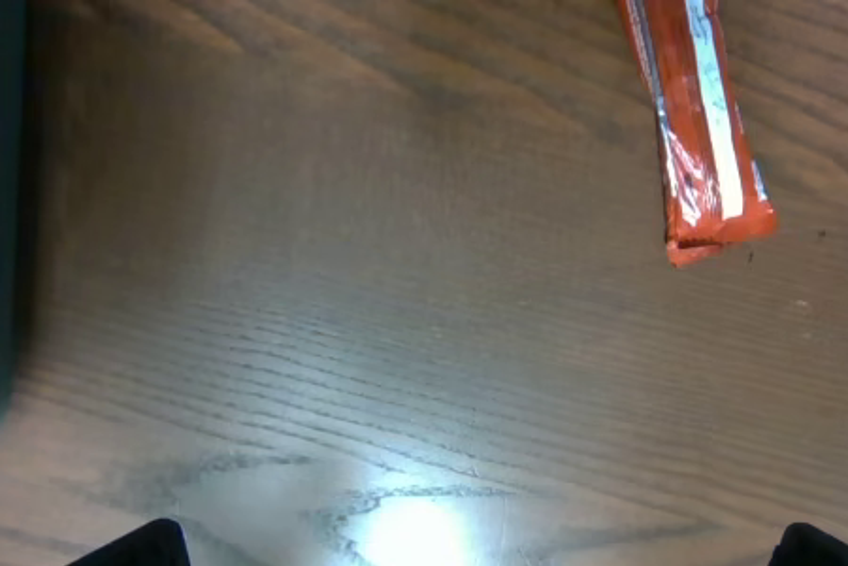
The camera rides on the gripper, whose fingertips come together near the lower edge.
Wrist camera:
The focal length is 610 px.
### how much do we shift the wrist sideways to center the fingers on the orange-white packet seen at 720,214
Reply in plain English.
It's 11.3 centimeters right.

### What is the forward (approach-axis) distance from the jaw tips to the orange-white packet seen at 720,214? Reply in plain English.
The orange-white packet seen at 720,214: 20.5 centimeters.

